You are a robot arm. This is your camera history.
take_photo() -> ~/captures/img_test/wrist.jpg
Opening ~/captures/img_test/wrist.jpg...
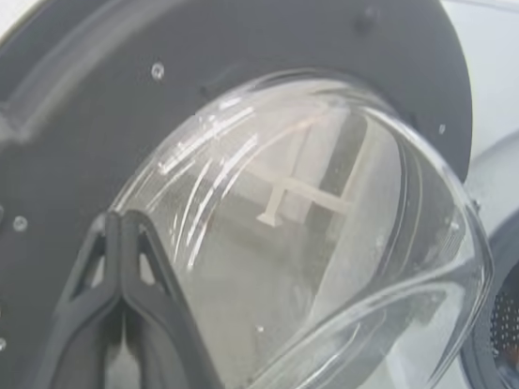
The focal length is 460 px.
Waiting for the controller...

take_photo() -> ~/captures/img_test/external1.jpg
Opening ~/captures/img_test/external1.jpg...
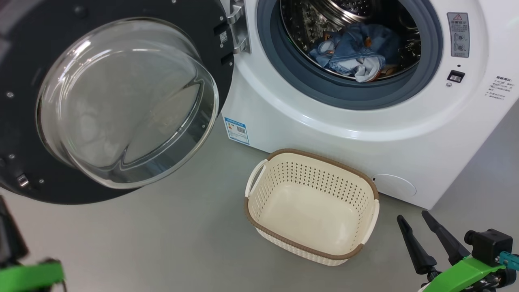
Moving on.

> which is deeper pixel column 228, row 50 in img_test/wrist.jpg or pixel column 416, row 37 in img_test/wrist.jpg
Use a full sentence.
Of pixel column 228, row 50 in img_test/wrist.jpg and pixel column 416, row 37 in img_test/wrist.jpg, the one with the larger depth is pixel column 416, row 37 in img_test/wrist.jpg.
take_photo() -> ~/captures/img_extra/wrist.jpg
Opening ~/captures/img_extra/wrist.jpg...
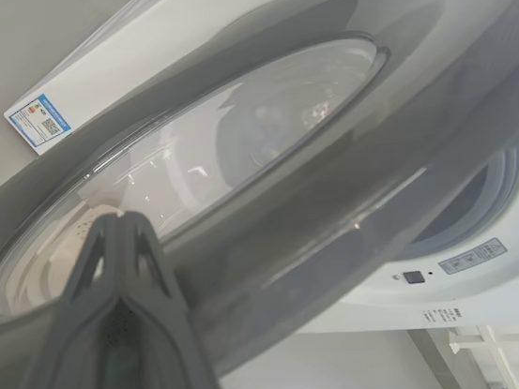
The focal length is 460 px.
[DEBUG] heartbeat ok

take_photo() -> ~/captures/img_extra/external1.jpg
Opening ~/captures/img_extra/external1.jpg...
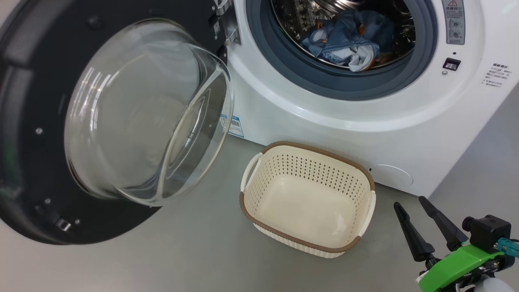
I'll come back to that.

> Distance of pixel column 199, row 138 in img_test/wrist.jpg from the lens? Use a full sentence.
The camera is separated from pixel column 199, row 138 in img_test/wrist.jpg by 8.1 inches.
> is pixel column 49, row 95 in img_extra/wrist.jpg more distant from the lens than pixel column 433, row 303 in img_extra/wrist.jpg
No
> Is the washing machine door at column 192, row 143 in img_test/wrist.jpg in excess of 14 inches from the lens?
No
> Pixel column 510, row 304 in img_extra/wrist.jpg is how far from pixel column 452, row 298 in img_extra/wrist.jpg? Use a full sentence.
Measured in 3D, the distance from pixel column 452, row 298 in img_extra/wrist.jpg to pixel column 510, row 304 in img_extra/wrist.jpg is 2.4 inches.
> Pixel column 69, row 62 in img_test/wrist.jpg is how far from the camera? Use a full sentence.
The estimated depth of pixel column 69, row 62 in img_test/wrist.jpg from the camera is 6.5 inches.
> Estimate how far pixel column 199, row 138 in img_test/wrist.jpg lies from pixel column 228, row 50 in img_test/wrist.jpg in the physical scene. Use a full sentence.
The distance separating pixel column 228, row 50 in img_test/wrist.jpg and pixel column 199, row 138 in img_test/wrist.jpg is roughly 1.7 inches.
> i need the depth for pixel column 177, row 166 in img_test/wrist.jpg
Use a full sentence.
The camera sees pixel column 177, row 166 in img_test/wrist.jpg at a depth of 8.0 inches.
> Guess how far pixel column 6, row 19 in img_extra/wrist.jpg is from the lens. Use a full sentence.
Pixel column 6, row 19 in img_extra/wrist.jpg sits 26.9 inches from the camera.
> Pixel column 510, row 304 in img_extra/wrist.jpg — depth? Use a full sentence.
The camera sees pixel column 510, row 304 in img_extra/wrist.jpg at a depth of 25.5 inches.
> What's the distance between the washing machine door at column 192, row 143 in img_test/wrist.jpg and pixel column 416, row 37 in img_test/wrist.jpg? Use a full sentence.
The estimated distance from pixel column 416, row 37 in img_test/wrist.jpg to the washing machine door at column 192, row 143 in img_test/wrist.jpg is 6.5 inches.
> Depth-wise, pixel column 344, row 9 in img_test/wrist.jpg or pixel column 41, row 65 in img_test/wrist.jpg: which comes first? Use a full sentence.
In the comparison between pixel column 344, row 9 in img_test/wrist.jpg and pixel column 41, row 65 in img_test/wrist.jpg, the closer to the camera is pixel column 41, row 65 in img_test/wrist.jpg.
